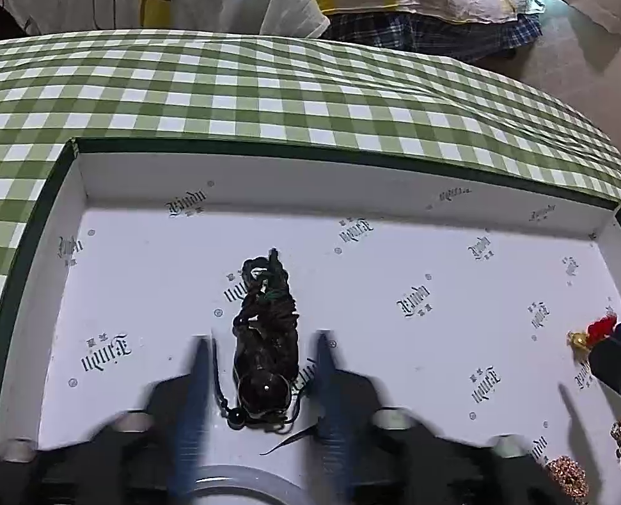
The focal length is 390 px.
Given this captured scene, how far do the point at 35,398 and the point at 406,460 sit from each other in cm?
11.3

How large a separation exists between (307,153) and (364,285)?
2.35 inches

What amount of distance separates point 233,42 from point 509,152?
0.782 ft

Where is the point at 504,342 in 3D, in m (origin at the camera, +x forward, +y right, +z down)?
(0.165, 0.092, 0.041)

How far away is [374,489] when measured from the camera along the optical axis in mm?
68

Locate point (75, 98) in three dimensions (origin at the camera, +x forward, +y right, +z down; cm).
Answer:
(20.1, -14.6, -9.8)

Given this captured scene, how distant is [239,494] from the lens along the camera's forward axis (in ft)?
0.35

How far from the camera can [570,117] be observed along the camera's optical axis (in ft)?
1.41

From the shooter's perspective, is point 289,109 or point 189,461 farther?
point 289,109

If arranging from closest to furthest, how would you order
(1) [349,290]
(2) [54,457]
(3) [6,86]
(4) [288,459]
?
(2) [54,457]
(4) [288,459]
(1) [349,290]
(3) [6,86]

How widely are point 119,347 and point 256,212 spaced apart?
84mm

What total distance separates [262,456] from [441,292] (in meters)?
0.11

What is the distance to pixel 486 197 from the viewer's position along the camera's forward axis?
0.19m

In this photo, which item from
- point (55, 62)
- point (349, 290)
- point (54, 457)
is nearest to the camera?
point (54, 457)

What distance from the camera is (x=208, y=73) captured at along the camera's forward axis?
0.25m

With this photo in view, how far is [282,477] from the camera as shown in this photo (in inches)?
4.43

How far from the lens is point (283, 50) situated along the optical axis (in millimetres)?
307

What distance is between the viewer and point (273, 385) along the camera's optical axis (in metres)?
0.12

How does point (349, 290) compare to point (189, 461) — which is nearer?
point (189, 461)

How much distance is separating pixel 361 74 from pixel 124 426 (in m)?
0.32

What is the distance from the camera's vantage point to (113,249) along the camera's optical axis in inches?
5.74

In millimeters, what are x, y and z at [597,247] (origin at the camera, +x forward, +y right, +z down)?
(232, 212, -3)

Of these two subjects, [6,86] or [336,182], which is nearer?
[336,182]
